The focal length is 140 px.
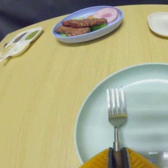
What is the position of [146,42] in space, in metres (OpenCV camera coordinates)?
(0.134, -0.109, 0.280)

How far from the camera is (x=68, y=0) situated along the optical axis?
1.841ft

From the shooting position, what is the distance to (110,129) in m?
0.179

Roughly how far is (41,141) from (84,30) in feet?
0.972

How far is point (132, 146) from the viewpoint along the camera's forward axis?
0.508 feet

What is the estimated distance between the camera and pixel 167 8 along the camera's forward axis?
1.217ft

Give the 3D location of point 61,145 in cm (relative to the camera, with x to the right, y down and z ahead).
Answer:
(-4.0, 10.5, 19.2)

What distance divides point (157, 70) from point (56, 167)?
0.766ft

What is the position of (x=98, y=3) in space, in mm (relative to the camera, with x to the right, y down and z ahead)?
(38, -431, 552)

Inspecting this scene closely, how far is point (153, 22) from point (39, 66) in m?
0.329

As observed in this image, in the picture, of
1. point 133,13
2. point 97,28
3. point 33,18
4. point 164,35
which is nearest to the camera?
point 164,35

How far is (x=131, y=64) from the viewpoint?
0.826 feet

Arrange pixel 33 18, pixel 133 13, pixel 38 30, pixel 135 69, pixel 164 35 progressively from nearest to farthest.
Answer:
pixel 135 69
pixel 164 35
pixel 133 13
pixel 38 30
pixel 33 18

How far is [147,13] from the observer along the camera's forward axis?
372 millimetres

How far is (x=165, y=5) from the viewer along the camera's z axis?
1.272 ft

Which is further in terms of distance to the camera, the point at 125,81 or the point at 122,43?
the point at 122,43

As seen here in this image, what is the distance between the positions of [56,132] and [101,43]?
24.0 cm

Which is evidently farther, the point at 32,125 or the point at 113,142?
the point at 32,125

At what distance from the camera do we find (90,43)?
1.103 ft

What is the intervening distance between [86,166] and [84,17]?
46.9cm

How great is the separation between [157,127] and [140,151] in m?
0.045

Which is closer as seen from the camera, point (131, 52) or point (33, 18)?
point (131, 52)

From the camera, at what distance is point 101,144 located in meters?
0.167
